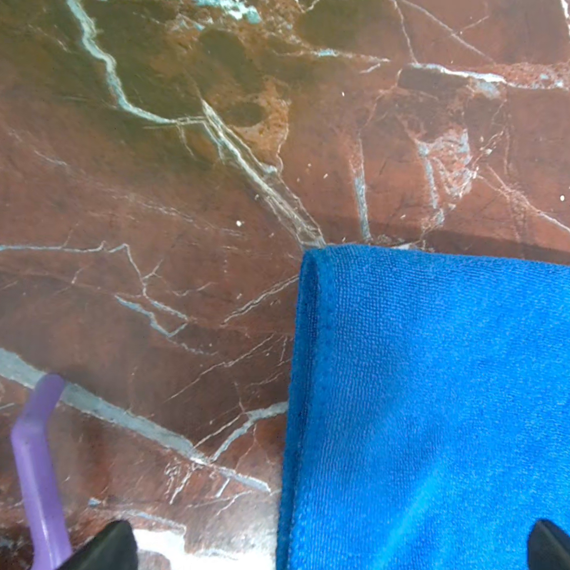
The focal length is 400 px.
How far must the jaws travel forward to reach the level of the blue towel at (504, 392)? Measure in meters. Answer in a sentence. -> Looking down the gripper's axis, the fingertips are behind the blue towel at (504, 392) by 0.066 m.
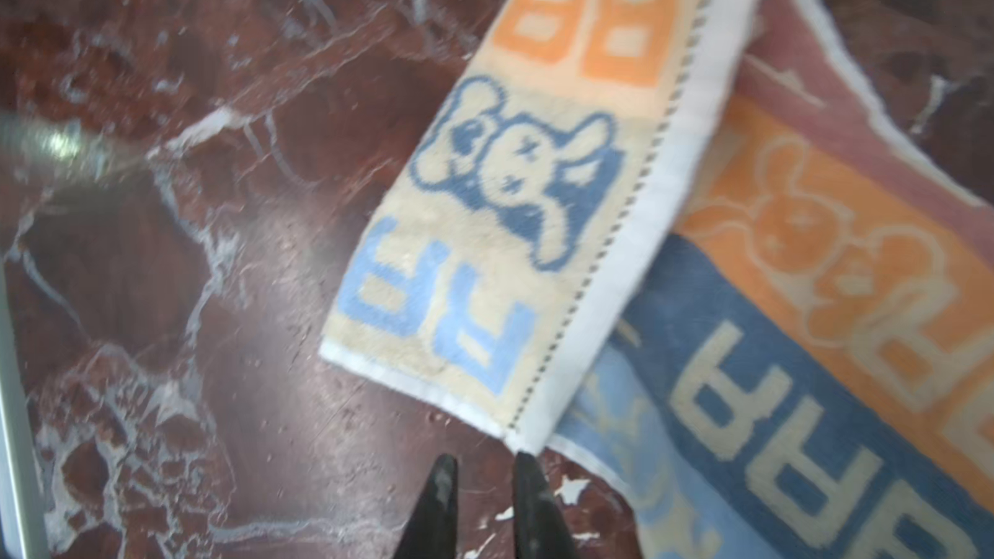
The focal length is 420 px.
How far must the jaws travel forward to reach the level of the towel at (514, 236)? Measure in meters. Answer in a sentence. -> Looking down the gripper's axis, the fingertips are behind the towel at (514, 236) by 0.081 m.
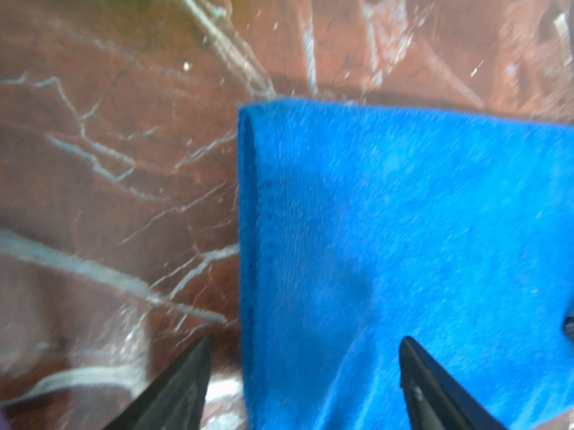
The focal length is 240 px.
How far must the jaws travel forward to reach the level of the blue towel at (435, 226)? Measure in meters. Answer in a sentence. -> Looking down the gripper's axis, the fingertips are behind the blue towel at (435, 226) by 0.039 m.
